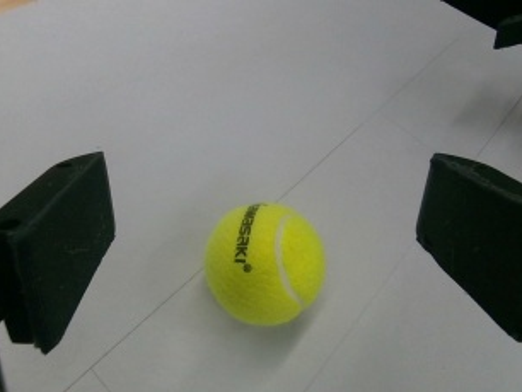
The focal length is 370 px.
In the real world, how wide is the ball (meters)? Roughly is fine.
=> 0.06 m.
